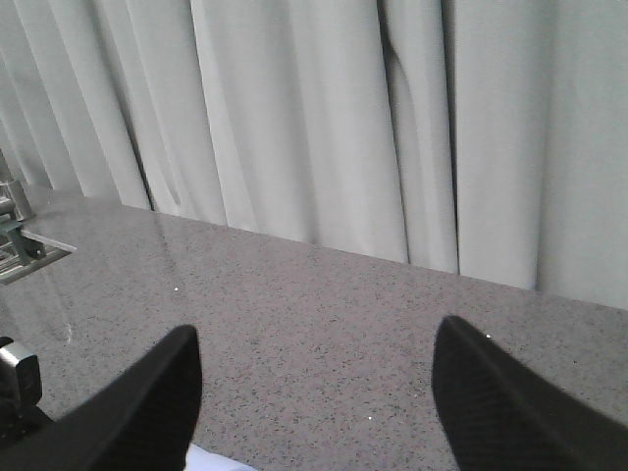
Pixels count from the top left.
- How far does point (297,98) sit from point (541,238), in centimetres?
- It's about 39.0 centimetres.
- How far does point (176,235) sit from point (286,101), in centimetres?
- It's about 33.7 centimetres.
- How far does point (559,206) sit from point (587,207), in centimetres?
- It's about 2.9 centimetres.
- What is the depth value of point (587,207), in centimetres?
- It's 54.8 centimetres away.
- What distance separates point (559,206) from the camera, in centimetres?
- I'd say 56.7 centimetres.
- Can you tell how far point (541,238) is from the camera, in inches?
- That's 23.2 inches.
